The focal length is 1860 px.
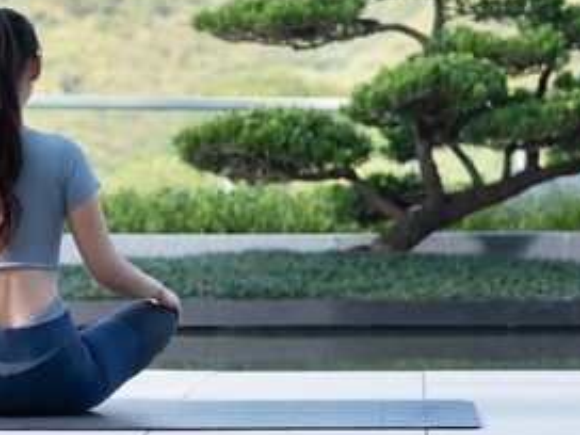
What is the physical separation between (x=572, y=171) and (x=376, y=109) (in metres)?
1.84

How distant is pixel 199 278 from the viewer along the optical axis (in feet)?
37.3

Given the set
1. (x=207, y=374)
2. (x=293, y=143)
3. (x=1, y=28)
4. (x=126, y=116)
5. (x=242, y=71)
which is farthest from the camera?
(x=242, y=71)

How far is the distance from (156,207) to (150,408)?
348 inches

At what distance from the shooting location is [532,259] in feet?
41.5

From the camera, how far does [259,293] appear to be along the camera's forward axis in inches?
437

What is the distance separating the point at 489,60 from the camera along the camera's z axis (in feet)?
40.8

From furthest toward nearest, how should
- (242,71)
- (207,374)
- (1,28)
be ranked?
(242,71) > (207,374) > (1,28)

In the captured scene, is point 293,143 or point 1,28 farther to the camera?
point 293,143

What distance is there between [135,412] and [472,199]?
771 cm

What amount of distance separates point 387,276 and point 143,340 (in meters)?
6.33

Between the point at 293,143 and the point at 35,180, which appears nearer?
the point at 35,180

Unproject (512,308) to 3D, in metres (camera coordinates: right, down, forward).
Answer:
(1.31, 0.53, 10.96)

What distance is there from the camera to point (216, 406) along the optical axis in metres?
5.57

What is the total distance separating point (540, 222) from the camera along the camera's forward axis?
552 inches

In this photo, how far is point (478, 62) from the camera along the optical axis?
39.3ft

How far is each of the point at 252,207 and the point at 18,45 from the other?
9.47 meters

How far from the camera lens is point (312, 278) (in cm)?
1146

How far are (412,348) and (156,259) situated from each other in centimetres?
333

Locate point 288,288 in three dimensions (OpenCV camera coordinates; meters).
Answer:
(-0.01, 0.43, 11.16)

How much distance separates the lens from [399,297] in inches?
434

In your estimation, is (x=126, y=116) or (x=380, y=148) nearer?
(x=380, y=148)

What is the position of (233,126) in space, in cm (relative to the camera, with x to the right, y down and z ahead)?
(-37, -59, 1206)
